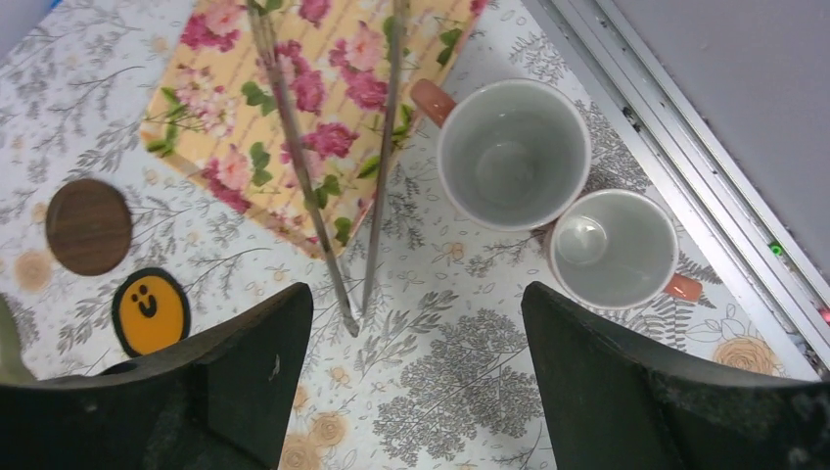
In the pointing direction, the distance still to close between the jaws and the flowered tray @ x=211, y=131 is 22.2 cm.
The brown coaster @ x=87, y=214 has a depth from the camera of 38.5 cm.
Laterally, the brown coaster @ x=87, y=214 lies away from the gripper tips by 30.5 cm left.
